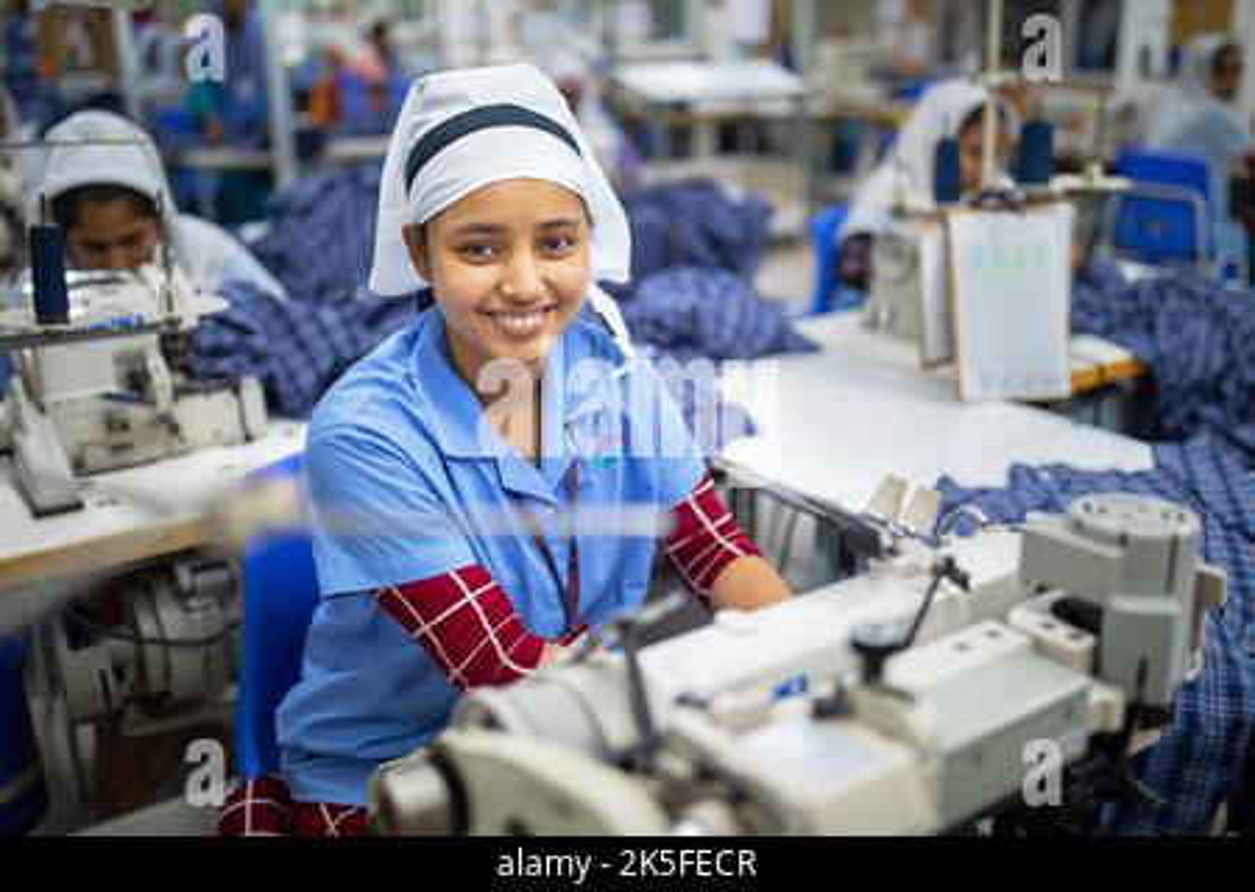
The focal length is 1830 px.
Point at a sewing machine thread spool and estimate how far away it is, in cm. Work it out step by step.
Position in the image: (48, 274)
Opposite edges: (46, 224), (54, 324)
Size in the image = sqrt((54 - 46)^2 + (324 - 224)^2) = 100 px
Real size ≈ 16.0 cm
Distance from the camera = focal length * real size / size in the image = 1830 * 16.0 / 100 = 292.8 cm
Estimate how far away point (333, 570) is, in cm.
241.5
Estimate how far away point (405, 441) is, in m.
2.478
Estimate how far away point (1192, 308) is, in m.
3.960
